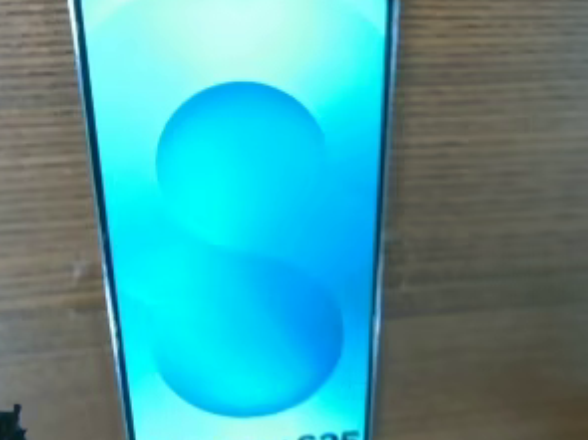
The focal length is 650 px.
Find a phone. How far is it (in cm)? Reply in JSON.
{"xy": [236, 50], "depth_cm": 14.5}
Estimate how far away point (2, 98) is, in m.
0.148
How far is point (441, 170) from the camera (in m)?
0.176
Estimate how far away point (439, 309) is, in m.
0.193
